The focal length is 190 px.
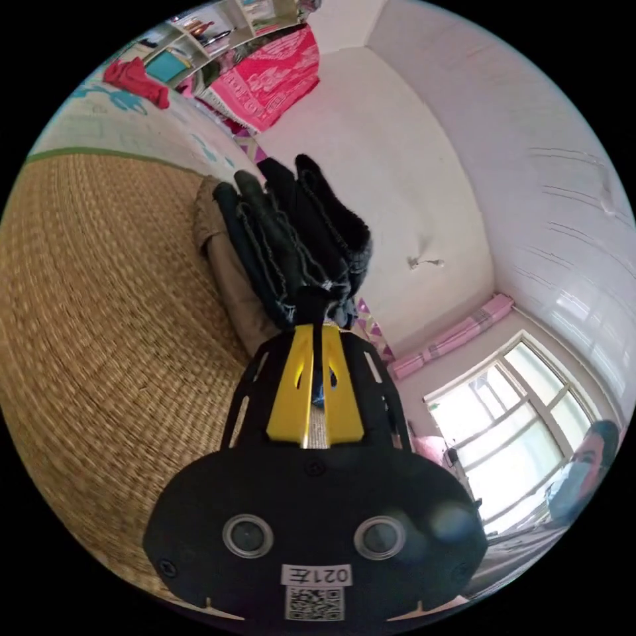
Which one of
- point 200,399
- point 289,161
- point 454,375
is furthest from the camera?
point 454,375

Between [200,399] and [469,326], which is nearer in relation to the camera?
[200,399]

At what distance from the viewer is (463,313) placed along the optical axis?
2.105 meters

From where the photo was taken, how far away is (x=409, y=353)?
239.6 cm

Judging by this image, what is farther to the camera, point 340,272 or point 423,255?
point 423,255

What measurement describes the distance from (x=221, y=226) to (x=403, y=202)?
1956 mm

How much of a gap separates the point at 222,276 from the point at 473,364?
2.514 meters

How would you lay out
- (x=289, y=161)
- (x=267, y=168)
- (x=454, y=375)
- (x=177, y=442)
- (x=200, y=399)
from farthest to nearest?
(x=454, y=375) → (x=289, y=161) → (x=267, y=168) → (x=200, y=399) → (x=177, y=442)

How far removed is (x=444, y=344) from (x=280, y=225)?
2414mm

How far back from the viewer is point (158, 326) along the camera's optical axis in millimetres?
143

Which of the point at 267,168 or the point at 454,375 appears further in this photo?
the point at 454,375

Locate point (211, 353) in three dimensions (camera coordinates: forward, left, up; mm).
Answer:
(195, 129, -34)

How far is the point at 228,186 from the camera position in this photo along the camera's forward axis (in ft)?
0.814

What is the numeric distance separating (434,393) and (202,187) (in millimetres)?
2464

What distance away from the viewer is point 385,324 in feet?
7.178

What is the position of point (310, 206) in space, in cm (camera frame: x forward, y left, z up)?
(23.1, 1.5, 16.3)

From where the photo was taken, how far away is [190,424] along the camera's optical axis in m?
0.127

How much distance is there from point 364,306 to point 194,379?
1995 mm

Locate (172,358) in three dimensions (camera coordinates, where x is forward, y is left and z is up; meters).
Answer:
(0.145, 0.143, -0.033)

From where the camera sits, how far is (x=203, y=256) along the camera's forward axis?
25.7 cm

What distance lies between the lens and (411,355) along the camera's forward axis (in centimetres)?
227.3

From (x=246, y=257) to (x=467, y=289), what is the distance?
8.713ft

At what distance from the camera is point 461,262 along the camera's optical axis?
5.917 feet
